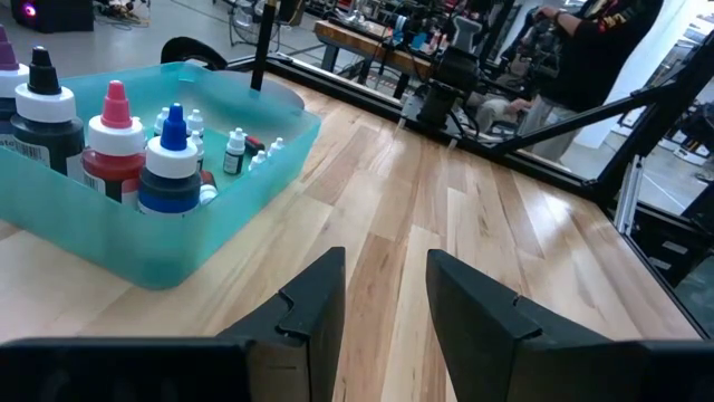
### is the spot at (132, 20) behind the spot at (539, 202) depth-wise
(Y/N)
Y

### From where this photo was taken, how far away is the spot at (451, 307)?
8.6cm

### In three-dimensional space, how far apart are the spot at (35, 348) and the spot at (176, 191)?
20.3cm

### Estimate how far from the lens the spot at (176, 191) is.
21.9cm

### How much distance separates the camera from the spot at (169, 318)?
23.4cm

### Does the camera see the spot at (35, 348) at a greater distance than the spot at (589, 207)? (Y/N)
N

